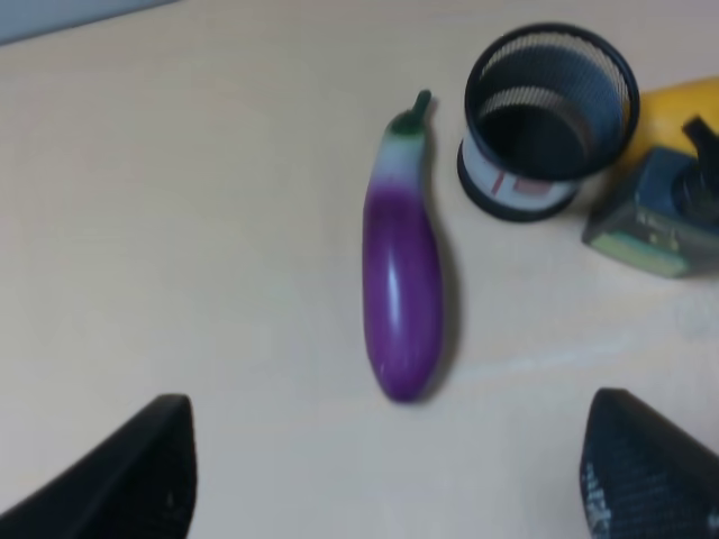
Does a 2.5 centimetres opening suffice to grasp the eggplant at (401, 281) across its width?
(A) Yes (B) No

B

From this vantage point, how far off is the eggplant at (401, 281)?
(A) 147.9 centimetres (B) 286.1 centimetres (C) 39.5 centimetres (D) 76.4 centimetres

C

